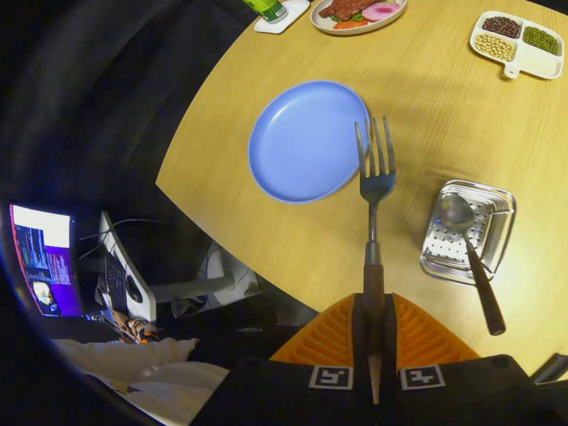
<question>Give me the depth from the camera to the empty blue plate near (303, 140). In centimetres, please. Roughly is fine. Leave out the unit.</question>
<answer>38</answer>
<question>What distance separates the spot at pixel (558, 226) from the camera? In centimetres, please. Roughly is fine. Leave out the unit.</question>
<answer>18</answer>
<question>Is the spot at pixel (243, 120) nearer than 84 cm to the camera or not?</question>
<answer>Yes.</answer>
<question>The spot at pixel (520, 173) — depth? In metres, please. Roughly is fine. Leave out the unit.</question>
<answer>0.21</answer>
